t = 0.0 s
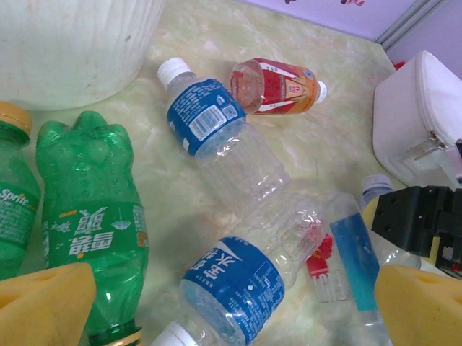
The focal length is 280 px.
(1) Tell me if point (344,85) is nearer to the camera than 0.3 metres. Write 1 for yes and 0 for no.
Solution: 0
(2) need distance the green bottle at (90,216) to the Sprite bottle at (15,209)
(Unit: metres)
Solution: Roughly 0.039 metres
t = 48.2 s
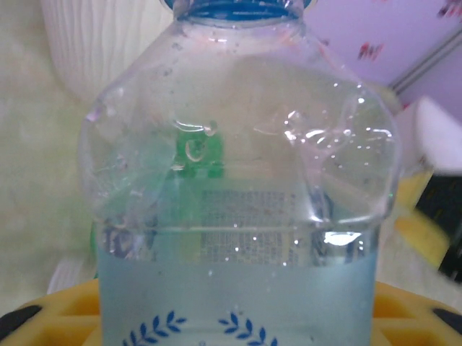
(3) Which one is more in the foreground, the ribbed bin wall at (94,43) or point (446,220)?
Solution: Point (446,220)
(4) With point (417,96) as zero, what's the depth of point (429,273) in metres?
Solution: Roughly -0.318 metres
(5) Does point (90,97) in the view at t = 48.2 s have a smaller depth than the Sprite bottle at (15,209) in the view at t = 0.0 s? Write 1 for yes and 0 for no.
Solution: 0
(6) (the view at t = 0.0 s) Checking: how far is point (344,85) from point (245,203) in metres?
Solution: Roughly 0.347 metres
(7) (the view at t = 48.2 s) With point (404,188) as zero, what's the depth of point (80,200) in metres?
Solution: Roughly 0.049 metres
